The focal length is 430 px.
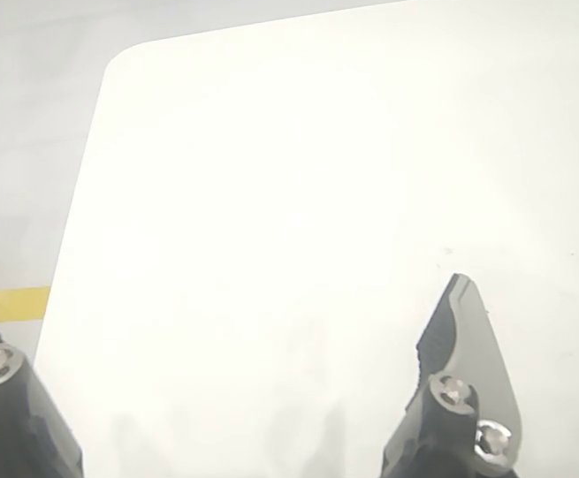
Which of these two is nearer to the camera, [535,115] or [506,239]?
[506,239]

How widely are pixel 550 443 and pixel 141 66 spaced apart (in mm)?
519

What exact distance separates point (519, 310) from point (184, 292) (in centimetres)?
22.7

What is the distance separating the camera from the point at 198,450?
246mm

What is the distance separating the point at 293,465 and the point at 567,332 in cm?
18.9

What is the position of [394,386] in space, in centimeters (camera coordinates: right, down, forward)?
(6.4, 9.0, 26.5)

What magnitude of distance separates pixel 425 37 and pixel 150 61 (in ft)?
1.030

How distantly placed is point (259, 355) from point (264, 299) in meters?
0.042

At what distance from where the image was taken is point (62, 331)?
0.295 meters

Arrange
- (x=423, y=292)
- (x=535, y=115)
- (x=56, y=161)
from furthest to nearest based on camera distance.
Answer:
(x=56, y=161), (x=535, y=115), (x=423, y=292)

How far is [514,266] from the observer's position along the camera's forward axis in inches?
12.26

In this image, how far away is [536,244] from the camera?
322 mm

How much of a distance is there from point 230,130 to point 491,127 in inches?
9.21

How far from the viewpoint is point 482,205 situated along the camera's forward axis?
34.4cm

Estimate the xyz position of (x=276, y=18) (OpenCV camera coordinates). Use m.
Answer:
(-0.057, -0.950, 1.849)

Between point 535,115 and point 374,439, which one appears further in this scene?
point 535,115

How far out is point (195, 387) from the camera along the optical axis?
0.268 metres

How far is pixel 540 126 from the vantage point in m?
0.392

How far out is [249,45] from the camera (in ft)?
1.644

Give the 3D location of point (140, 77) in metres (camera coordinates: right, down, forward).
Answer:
(-0.174, -0.191, 0.482)

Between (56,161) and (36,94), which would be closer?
(56,161)

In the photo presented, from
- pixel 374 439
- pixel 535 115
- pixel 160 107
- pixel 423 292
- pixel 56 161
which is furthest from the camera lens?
pixel 56 161

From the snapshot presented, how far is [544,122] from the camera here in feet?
1.298
